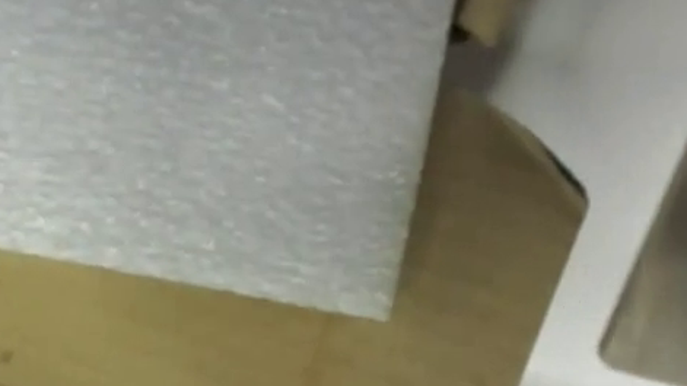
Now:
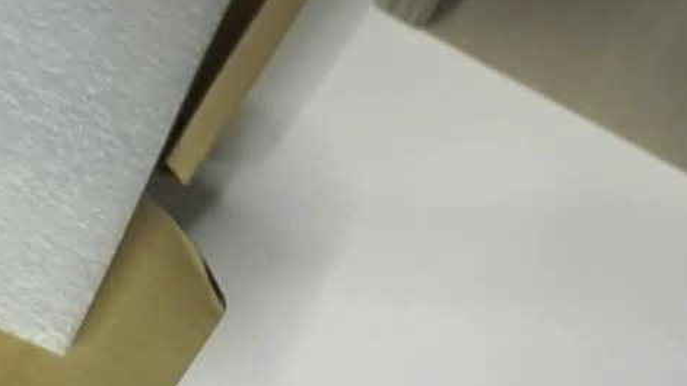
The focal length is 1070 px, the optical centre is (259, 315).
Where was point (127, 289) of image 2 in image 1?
[448, 210]
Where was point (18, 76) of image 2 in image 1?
out of view
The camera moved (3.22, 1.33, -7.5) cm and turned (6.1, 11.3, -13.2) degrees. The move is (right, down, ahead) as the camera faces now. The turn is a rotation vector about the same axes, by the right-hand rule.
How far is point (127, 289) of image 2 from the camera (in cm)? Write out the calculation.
In image 1: (448, 210)
Lens distortion: small
Without the rotation = (448, 210) rotated by (-6.1, -11.3, 13.2) degrees = (242, 345)
Disparity in x = 242 - 127 = 115 px
Pixels from centre = 242 - 259 = -17 px
Depth = (focal length × move right - pixels from centre × move ahead) / disparity = (1070 × 3.22 - (-17) × (-7.5)) / 115 = (3445.4 - 127.5) / 115 = 3317.9 / 115 = 28.9 cm
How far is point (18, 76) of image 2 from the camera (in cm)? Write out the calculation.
In image 1: out of view, so can't triangulate
Estimated depth ≈ 27.5 cm
